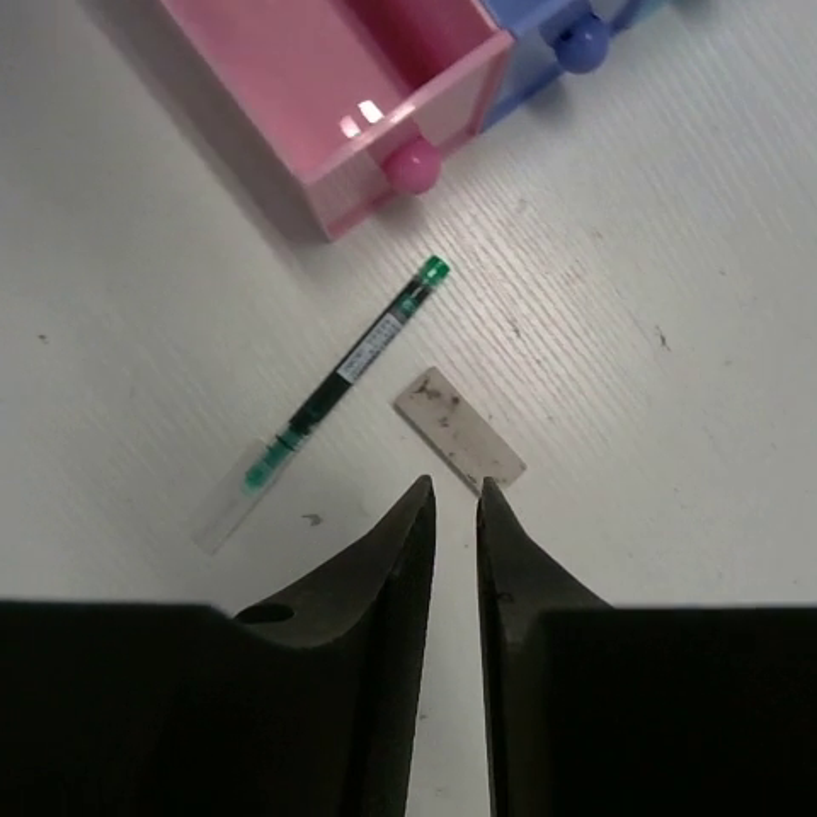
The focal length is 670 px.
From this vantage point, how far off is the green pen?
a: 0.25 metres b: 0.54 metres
a

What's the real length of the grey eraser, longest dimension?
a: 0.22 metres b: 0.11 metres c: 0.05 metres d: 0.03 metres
c

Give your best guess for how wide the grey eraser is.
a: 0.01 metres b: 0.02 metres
b

